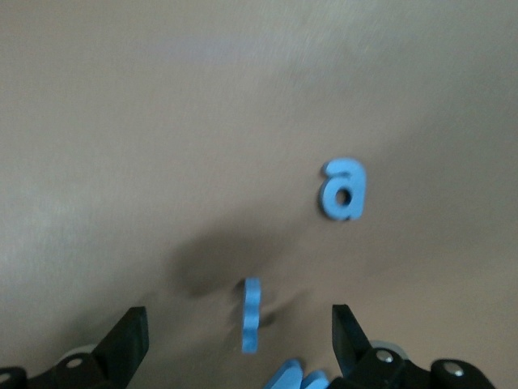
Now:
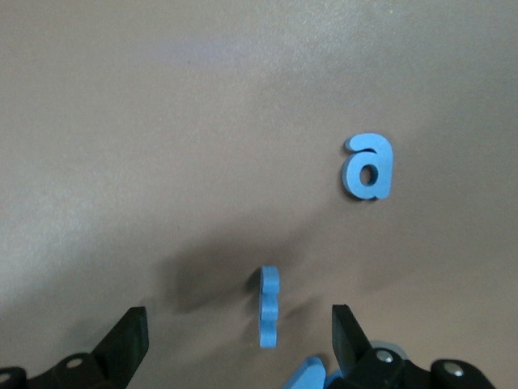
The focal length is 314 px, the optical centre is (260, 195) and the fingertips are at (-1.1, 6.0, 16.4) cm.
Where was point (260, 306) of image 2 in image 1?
[242, 315]
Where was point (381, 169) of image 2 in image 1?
[355, 192]
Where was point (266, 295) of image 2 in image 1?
[248, 306]
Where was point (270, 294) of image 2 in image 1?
[252, 305]
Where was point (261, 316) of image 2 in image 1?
[243, 324]
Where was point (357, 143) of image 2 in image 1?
[334, 167]
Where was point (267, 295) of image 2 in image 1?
[249, 306]
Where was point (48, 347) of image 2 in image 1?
[50, 340]
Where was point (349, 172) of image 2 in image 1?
[325, 194]
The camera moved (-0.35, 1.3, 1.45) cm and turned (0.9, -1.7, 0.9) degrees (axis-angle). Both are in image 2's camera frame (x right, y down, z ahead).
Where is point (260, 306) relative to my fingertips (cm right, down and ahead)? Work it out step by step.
Match in image 1: (242, 315)
Lens distortion: small
Without the rotation = (242, 315) rotated by (-0.9, 1.7, -0.9) degrees = (253, 321)
Parallax in y = 321 - 306 = 15 px
Pixels from centre = 321 - 195 = 126 px
Depth = (focal length * move down - pixels from centre * move ahead) / parallax = (314 * 1.3 - 126 * 1.45) / 15 = (408.2 - 182.7) / 15 = 225.5 / 15 = 15.0 cm
Right of the camera = (x - centre x) * depth / focal length = (260 - 260) * 15.0 / 314 = 0.0 cm
Down from the camera = (y - centre y) * depth / focal length = (306 - 195) * 15.0 / 314 = 5.3 cm
Offset = (right, down, depth) - fingertips = (0.0, 5.3, 15.0) - (-1.1, 6.0, 16.4) = (1.1, -0.7, -1.4) cm
Between the fingers? yes
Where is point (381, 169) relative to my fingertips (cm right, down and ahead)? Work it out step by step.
Match in image 1: (355, 192)
Lens distortion: small
Without the rotation = (355, 192) rotated by (-0.9, 1.7, -0.9) degrees = (365, 195)
Parallax in y = 195 - 169 = 26 px
Pixels from centre = 195 - 195 = 0 px
Depth = (focal length * move down - pixels from centre * move ahead) / parallax = (314 * 1.3 - 0 * 1.45) / 26 = (408.2 - 0) / 26 = 408.2 / 26 = 15.7 cm
Right of the camera = (x - centre x) * depth / focal length = (381 - 260) * 15.7 / 314 = 6.0 cm
Down from the camera = (y - centre y) * depth / focal length = (169 - 195) * 15.7 / 314 = -1.3 cm
Offset = (right, down, depth) - fingertips = (6.0, -1.3, 15.7) - (-1.1, 6.0, 16.4) = (7.1, -7.3, -0.7) cm
Between the fingers? no
